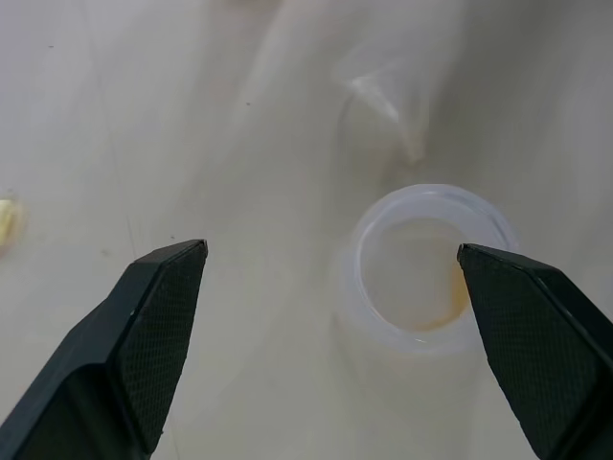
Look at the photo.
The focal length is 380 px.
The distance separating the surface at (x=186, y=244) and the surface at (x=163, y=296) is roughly 2.2 cm.
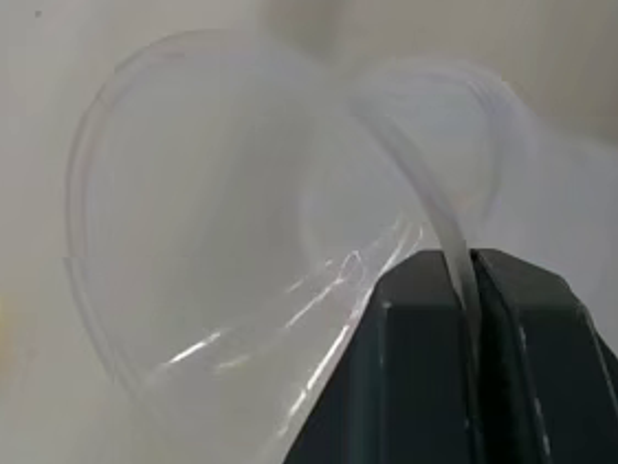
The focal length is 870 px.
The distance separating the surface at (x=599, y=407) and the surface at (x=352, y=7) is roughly 28.3 cm.
